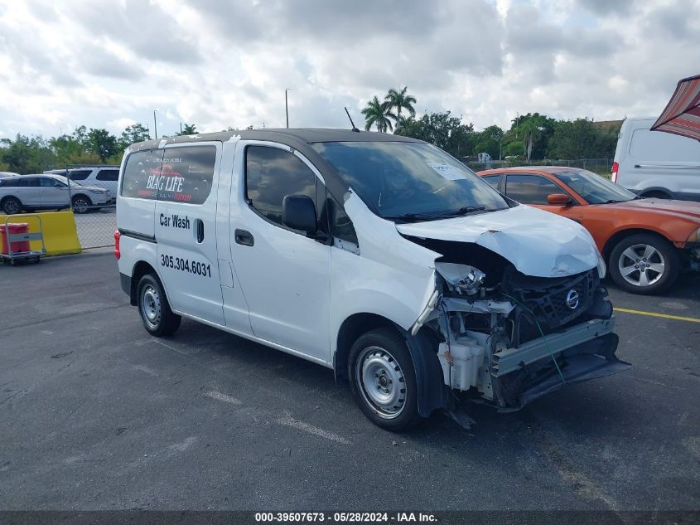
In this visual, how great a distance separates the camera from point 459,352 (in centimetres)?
346

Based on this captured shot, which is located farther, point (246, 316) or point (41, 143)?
point (41, 143)

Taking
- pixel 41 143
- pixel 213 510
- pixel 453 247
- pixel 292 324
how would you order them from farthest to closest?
pixel 41 143, pixel 292 324, pixel 453 247, pixel 213 510

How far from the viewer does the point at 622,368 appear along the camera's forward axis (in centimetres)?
399

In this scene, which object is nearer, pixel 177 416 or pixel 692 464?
pixel 692 464

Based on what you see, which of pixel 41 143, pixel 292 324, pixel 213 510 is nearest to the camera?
pixel 213 510

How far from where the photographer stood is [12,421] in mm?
4477

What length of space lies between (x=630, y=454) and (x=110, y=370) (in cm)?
447

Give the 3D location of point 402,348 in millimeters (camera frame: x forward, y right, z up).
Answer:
(3744, 338, -559)

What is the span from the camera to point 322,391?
15.7ft

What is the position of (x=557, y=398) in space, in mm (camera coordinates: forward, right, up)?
(4500, 1614, -1059)

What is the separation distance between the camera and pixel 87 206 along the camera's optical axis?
76.4 ft

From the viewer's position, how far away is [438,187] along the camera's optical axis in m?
4.62

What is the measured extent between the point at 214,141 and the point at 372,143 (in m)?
1.46

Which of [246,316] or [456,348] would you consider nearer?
[456,348]

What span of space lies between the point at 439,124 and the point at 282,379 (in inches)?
1828

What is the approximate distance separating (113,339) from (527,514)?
4.98 metres

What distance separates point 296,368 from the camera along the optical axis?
5332 mm

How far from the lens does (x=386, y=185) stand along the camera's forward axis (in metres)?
4.36

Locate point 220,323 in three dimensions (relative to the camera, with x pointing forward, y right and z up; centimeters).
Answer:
(533, -119, -56)

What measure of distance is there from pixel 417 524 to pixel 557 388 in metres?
1.32

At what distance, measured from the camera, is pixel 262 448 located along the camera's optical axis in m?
3.89

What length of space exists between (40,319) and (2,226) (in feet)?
16.4
